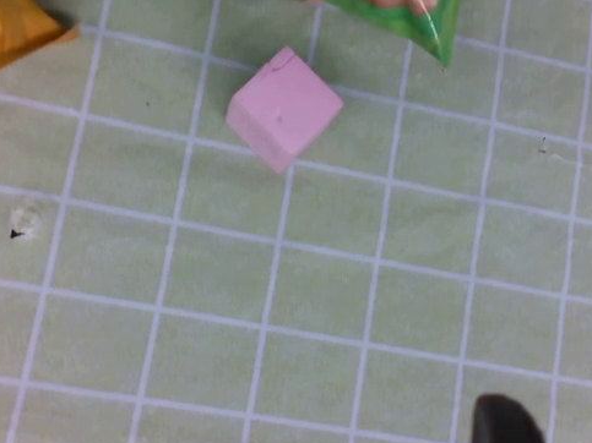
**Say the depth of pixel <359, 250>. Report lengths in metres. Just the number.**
0.348

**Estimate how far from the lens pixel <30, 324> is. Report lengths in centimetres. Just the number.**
31.6

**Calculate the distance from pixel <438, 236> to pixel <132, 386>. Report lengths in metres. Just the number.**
0.157

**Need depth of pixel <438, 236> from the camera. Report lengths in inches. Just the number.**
14.0

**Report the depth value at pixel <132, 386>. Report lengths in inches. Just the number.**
12.5

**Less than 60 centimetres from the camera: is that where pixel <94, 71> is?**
yes

